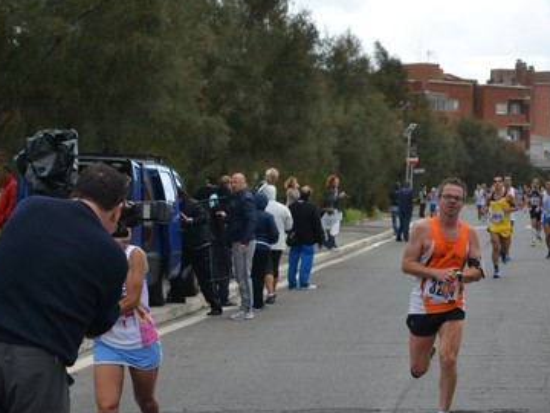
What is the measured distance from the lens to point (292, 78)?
45177 mm

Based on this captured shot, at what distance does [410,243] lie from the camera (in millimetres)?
9817

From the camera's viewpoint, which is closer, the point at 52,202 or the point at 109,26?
the point at 52,202

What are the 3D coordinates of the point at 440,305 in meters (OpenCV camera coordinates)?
(1.13, 0.67, 9.82)

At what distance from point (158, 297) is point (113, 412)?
11233 mm

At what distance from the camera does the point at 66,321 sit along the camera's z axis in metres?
5.41

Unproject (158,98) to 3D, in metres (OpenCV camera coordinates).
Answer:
(-2.41, -2.22, 29.59)

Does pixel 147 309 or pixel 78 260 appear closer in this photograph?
pixel 78 260

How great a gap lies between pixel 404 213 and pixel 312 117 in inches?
167

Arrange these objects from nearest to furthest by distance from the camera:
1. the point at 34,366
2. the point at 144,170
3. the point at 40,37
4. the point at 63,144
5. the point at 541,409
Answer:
the point at 34,366 → the point at 541,409 → the point at 63,144 → the point at 144,170 → the point at 40,37

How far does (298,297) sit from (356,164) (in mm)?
41021

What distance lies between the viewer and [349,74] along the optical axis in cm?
6204

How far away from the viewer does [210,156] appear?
134ft

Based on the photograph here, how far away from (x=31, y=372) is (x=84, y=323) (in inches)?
13.0

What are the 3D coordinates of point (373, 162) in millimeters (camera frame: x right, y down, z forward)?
(4469, -1973, 65379)

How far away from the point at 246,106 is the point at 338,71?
1766 cm

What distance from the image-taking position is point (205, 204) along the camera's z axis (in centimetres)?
2054

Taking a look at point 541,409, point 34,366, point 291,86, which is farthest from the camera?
point 291,86

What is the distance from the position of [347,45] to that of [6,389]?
185 feet

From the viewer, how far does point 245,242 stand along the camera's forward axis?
63.0ft

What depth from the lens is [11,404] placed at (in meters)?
5.32

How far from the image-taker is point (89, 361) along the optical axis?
13.9 meters

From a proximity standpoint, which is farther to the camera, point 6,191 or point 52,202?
point 6,191
